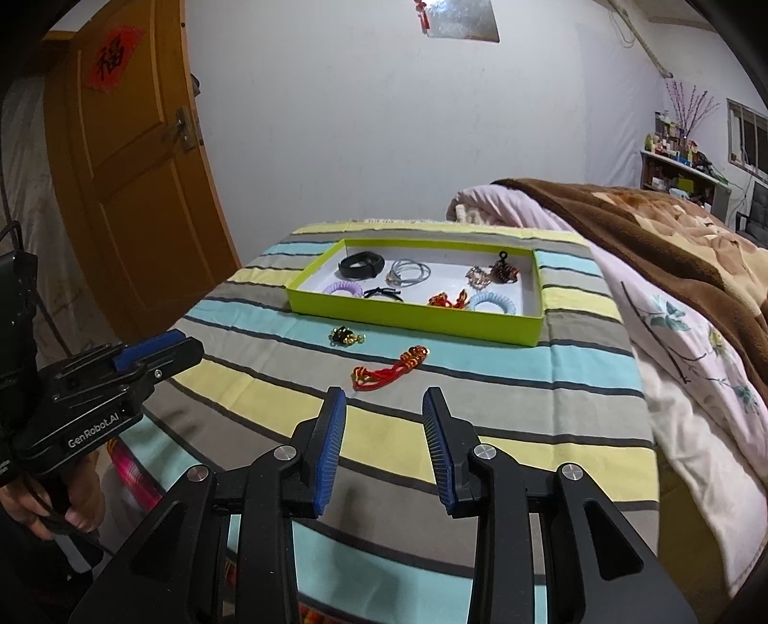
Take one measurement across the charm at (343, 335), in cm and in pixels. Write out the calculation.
True span: about 3.3 cm
Endpoints: (331, 331), (362, 342)
Span in pixels = sqrt((362 - 331)^2 + (342 - 331)^2) = 33 px
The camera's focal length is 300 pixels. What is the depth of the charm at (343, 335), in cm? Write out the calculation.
Depth = focal length * true span / span in pixels = 300 * 3.3 / 33 = 30.0 cm
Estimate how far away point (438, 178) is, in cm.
132.0
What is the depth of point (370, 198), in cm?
134.0
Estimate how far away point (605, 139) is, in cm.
121.2
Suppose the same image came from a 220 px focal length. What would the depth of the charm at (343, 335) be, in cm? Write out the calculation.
Depth = focal length * true span / span in pixels = 220 * 3.3 / 33 = 22.0 cm
